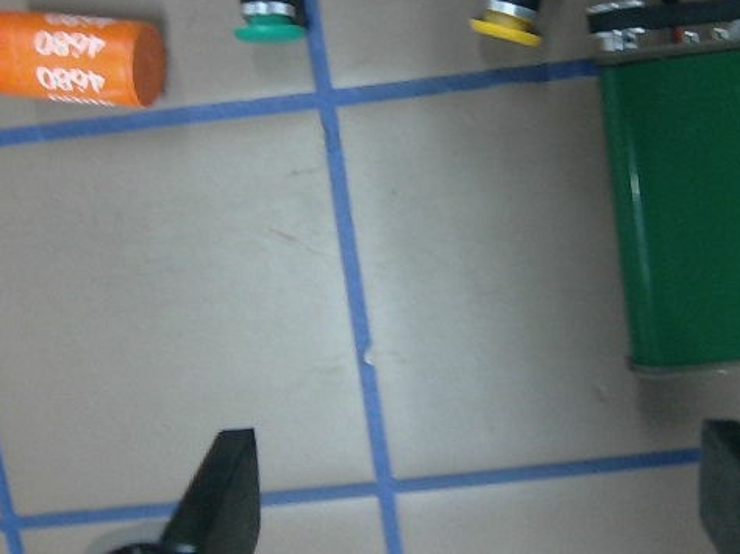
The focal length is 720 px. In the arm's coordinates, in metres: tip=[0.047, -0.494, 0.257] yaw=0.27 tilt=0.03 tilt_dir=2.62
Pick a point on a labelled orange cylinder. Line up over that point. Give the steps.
Labelled orange cylinder: pixel (39, 55)
Spot straight below the gripper: (451, 237)
Offset right in the image ≈ -0.211 m
Offset up in the image ≈ 0.107 m
Image right, in the arm's axes = (cos(yaw), sin(yaw)) = (cos(0.27), sin(0.27)) = (0.964, 0.267)
Image up, in the arm's axes = (-sin(yaw), cos(yaw)) = (-0.267, 0.964)
Move = offset right · image right + offset up · image up = -0.211 · (0.964, 0.267) + 0.107 · (-0.267, 0.964) = (-0.232, 0.047) m
Target = tip + move = (0.047, -0.494) + (-0.232, 0.047) = (-0.185, -0.447) m
Distance to move = √((-0.232)² + 0.047²) = 0.237 m
Already lined up (within 0.02 m)? 0.237 ≥ 0.02, so no
